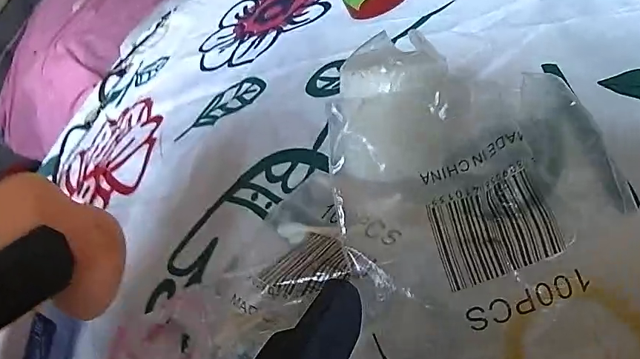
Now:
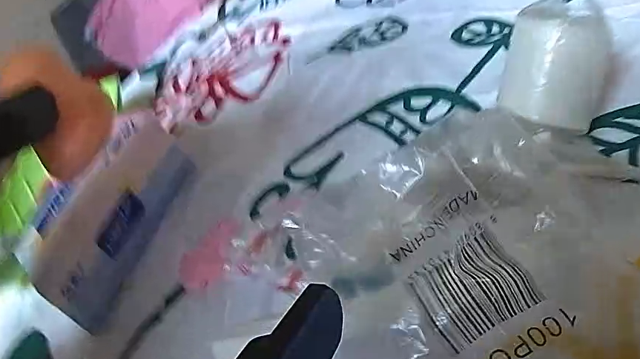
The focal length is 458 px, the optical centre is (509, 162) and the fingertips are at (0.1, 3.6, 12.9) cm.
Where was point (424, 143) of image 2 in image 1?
[287, 216]
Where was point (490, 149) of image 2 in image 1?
[335, 222]
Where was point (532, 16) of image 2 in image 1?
[354, 66]
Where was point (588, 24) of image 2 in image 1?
[414, 62]
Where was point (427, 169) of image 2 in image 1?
[291, 244]
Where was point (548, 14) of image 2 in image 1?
[370, 60]
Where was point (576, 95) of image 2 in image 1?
[417, 141]
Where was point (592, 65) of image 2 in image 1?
[429, 105]
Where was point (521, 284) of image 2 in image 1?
[399, 358]
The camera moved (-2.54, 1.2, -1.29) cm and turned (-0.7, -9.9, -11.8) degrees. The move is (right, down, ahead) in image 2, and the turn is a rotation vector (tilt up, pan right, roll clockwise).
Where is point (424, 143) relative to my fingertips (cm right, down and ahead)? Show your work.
In image 1: (287, 216)
Lens distortion: too large to triangulate
Depth by eye: about 17.2 cm
Right of the camera = (x - centre x) * depth / focal length = (424 - 509) * 17.2 / 458 = -3.2 cm
Down from the camera = (y - centre y) * depth / focal length = (143 - 162) * 17.2 / 458 = -0.7 cm
From the fingertips = (right, down, depth) - fingertips = (-3.2, -0.7, 17.2) - (0.1, 3.6, 12.9) = (-3.3, -4.3, 4.3) cm
Between the fingers? no
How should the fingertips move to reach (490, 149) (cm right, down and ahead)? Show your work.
In image 1: (335, 222)
Lens distortion: too large to triangulate
Depth by eye: about 15.7 cm
Right of the camera = (x - centre x) * depth / focal length = (490 - 509) * 15.7 / 458 = -0.7 cm
Down from the camera = (y - centre y) * depth / focal length = (149 - 162) * 15.7 / 458 = -0.4 cm
From the fingertips = (right, down, depth) - fingertips = (-0.7, -0.4, 15.7) - (0.1, 3.6, 12.9) = (-0.8, -4.0, 2.8) cm
Between the fingers? no
